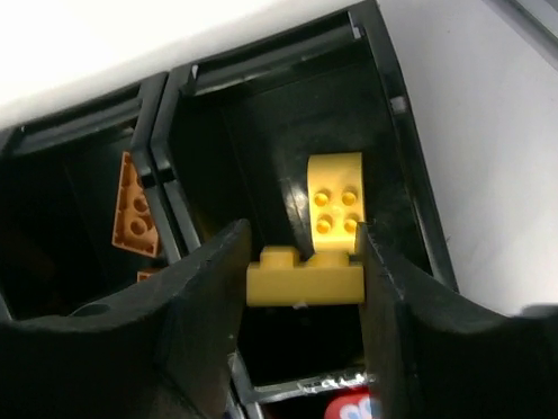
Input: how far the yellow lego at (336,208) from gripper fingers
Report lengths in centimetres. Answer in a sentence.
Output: The gap from the gripper tips to the yellow lego at (336,208) is around 10.7 centimetres.
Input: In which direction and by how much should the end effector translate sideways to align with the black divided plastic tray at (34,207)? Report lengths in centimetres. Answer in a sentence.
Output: Laterally, the black divided plastic tray at (34,207) lies away from the gripper tips by 16.9 centimetres to the left.
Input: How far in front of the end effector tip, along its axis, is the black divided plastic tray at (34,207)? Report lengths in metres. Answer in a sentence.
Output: To be level with the black divided plastic tray at (34,207), the gripper must still advance 0.075 metres.
